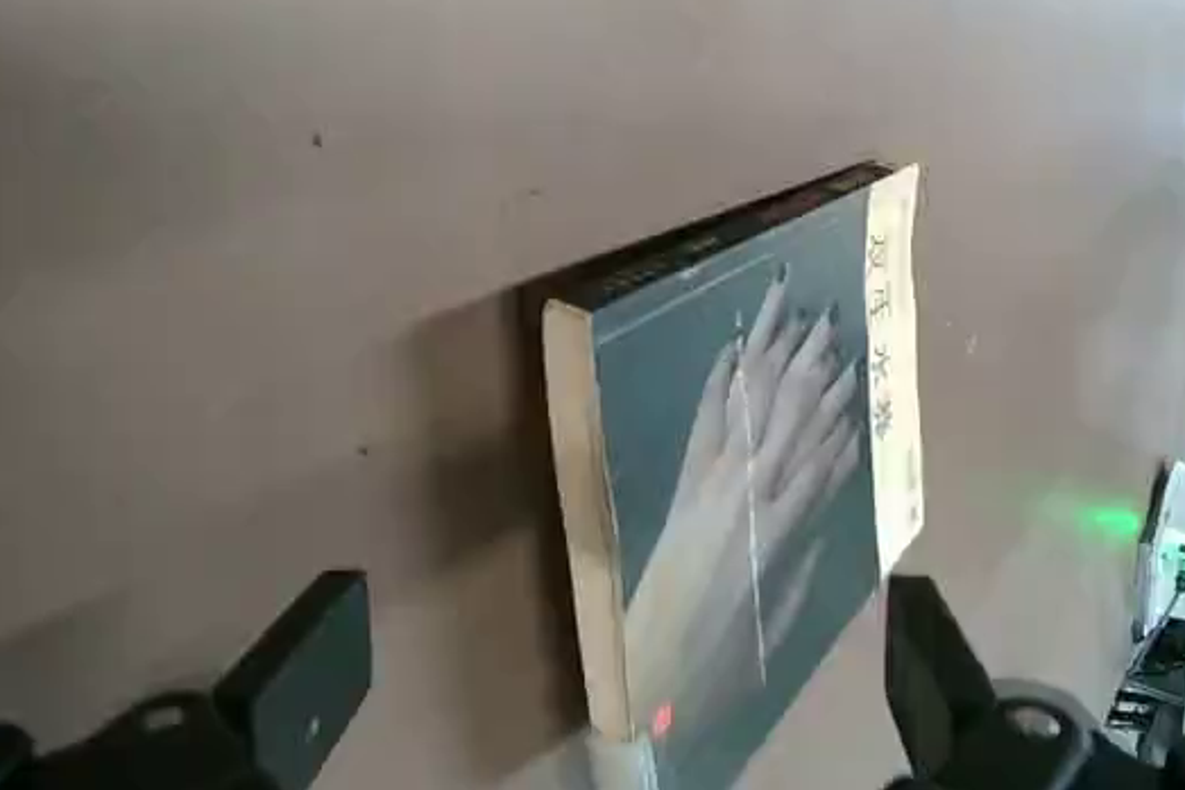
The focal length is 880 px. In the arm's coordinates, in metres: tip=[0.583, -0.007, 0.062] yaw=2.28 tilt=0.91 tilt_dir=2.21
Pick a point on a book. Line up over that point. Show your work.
Book: at (732, 356)
Spot straight below the gripper: (413, 495)
Gap right in the picture ≈ 0.086 m
Gap up in the picture ≈ 0.019 m
Picture right, in the arm's axes = (cos(yaw), sin(yaw)) = (cos(2.28), sin(2.28)) = (-0.651, 0.759)
Picture up, in the arm's axes = (-sin(yaw), cos(yaw)) = (-0.759, -0.651)
Move = gap right · picture right + gap up · picture up = 0.086 · (-0.651, 0.759) + 0.019 · (-0.759, -0.651) = (-0.070, 0.053) m
Target = tip + move = (0.583, -0.007) + (-0.070, 0.053) = (0.513, 0.046) m
Length of the move = √((-0.070)² + 0.053²) = 0.088 m
Lined up already (within 0.02 m)? 0.088 ≥ 0.02, so no
